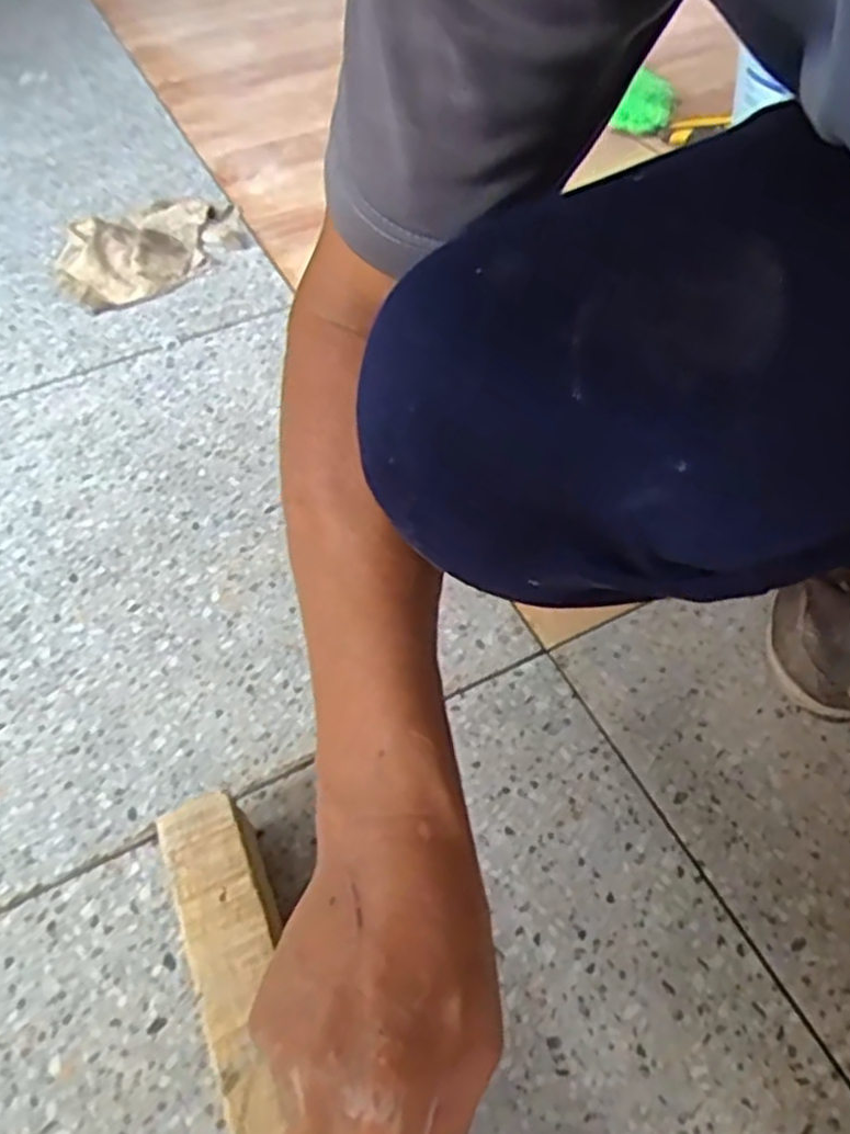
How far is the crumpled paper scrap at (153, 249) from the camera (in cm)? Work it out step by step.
Endpoints: (54, 272), (246, 230)
Actual size: about 21.8 cm
Apparent size = sqrt((246 - 54)^2 + (272 - 230)^2) = 197 px
Focal length: about 820 px
Depth = focal length * actual size / apparent size = 820 * 21.8 / 197 = 90.7 cm
